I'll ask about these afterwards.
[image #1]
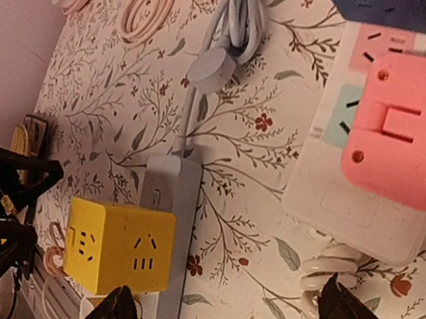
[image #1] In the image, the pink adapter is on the right.
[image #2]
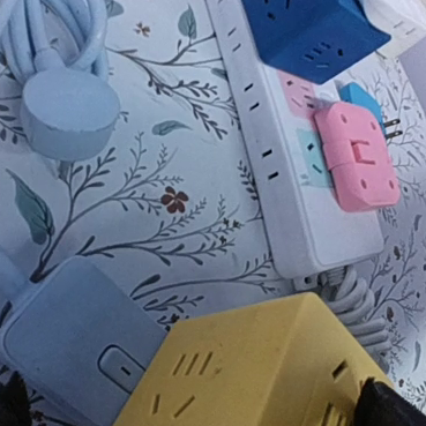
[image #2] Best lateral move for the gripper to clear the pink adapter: left.
